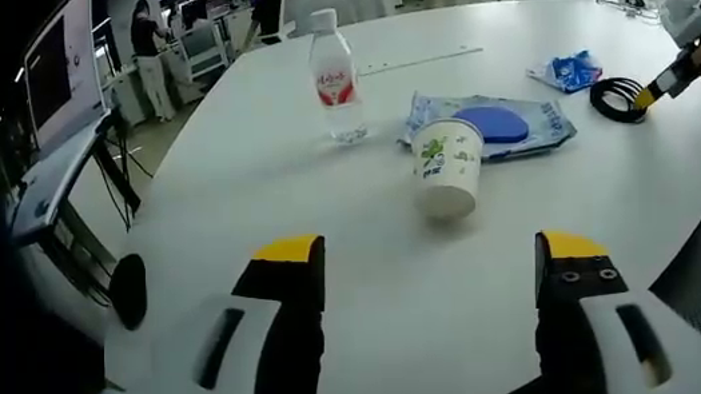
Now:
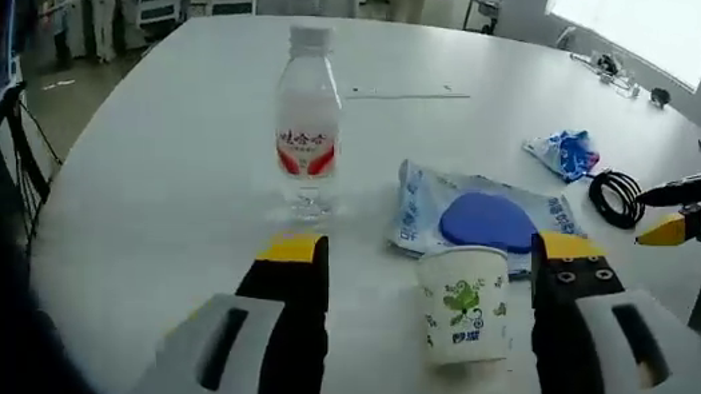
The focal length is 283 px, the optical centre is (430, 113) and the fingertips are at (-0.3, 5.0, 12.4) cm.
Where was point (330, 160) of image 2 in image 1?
[351, 91]
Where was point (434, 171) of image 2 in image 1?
[442, 99]
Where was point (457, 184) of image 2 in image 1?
[460, 104]
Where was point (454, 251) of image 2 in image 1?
[431, 124]
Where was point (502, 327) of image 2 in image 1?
[461, 168]
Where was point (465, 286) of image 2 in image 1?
[434, 142]
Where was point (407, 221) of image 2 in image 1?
[415, 128]
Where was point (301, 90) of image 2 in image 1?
[325, 56]
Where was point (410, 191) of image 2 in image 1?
[418, 110]
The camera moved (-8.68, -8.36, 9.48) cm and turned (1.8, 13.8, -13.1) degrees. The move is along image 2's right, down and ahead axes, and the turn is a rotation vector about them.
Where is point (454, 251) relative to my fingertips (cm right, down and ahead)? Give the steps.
In image 1: (431, 124)
Lens distortion: too large to triangulate
Depth ≈ 17.9 cm
Right of the camera ≈ 1.7 cm
Down from the camera ≈ 9.6 cm
From the fingertips = (right, down, depth) − fingertips = (1.7, 9.6, 17.9) − (-0.3, 5.0, 12.4) = (2.0, 4.6, 5.5) cm
Between the fingers? no
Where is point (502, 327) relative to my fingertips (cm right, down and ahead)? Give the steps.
In image 1: (461, 168)
Lens distortion: too large to triangulate
Depth ≈ 13.6 cm
Right of the camera ≈ 4.6 cm
Down from the camera ≈ 13.6 cm
From the fingertips = (right, down, depth) − fingertips = (4.6, 13.6, 13.6) − (-0.3, 5.0, 12.4) = (4.9, 8.6, 1.2) cm
Between the fingers? no
